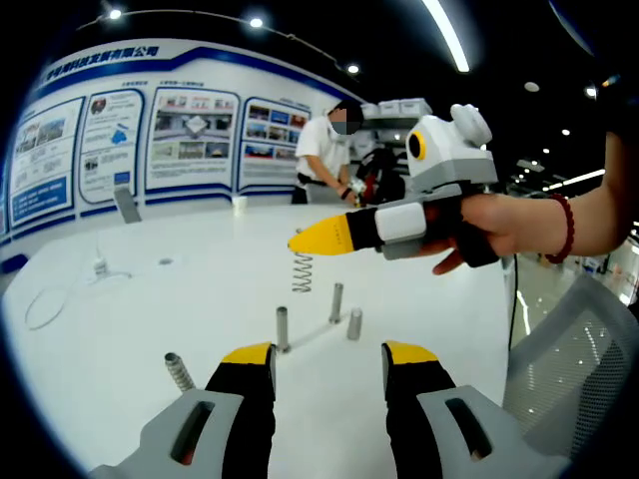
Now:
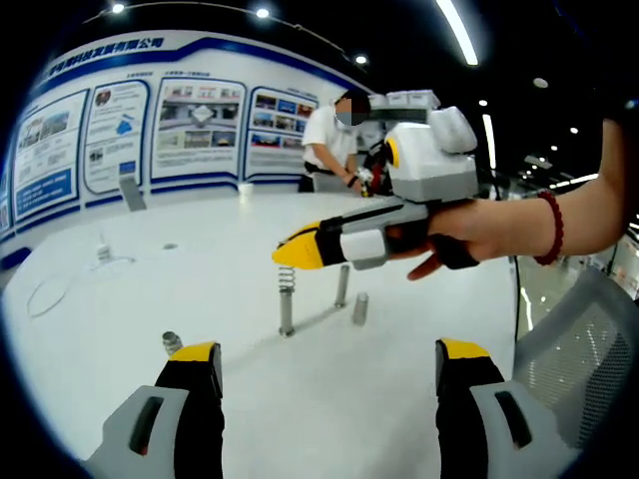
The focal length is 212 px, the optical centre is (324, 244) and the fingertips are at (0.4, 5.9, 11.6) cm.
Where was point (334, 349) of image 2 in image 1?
[330, 365]
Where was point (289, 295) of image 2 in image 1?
[284, 314]
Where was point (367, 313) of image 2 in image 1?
[361, 328]
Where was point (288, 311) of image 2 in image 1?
[284, 329]
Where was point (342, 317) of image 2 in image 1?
[337, 333]
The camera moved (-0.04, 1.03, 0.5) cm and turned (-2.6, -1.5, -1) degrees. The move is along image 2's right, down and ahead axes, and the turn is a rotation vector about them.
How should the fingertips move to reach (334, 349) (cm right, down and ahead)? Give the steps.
In image 1: (330, 365)
Lens distortion: too large to triangulate
Estimated depth ~ 20.1 cm
Right of the camera ~ 1.0 cm
Down from the camera ~ 10.9 cm
From the fingertips = (right, down, depth) - fingertips = (1.0, 10.9, 20.1) - (0.4, 5.9, 11.6) = (0.6, 5.0, 8.5) cm
Between the fingers? no
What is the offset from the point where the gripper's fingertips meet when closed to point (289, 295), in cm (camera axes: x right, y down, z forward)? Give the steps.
In image 1: (284, 314)
Lens distortion: small
Corrected for the turn = (284, 314) rotated by (2.6, 1.5, 1) degrees = (289, 303)
Parallax in y = 303 - 295 = 8 px, too small to triangulate
Estimated depth ~ 19.7 cm
Right of the camera ~ -3.4 cm
Down from the camera ~ 4.9 cm
From the fingertips = (right, down, depth) - fingertips = (-3.4, 4.9, 19.7) - (0.4, 5.9, 11.6) = (-3.8, -1.0, 8.1) cm
Between the fingers? no
